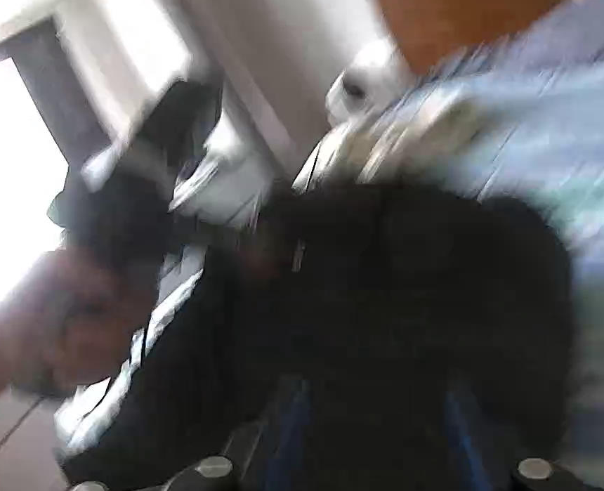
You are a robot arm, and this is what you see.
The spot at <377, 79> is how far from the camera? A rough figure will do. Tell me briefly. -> The spot at <377, 79> appears at a camera distance of 2.20 m.
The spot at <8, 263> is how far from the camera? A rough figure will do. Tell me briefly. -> The spot at <8, 263> appears at a camera distance of 2.43 m.
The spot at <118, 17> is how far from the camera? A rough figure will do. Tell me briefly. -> The spot at <118, 17> appears at a camera distance of 2.48 m.
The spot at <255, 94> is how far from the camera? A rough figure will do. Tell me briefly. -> The spot at <255, 94> appears at a camera distance of 2.38 m.
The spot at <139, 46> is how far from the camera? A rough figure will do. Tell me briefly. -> The spot at <139, 46> appears at a camera distance of 2.48 m.
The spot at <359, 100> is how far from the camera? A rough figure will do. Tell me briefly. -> The spot at <359, 100> appears at a camera distance of 2.22 m.
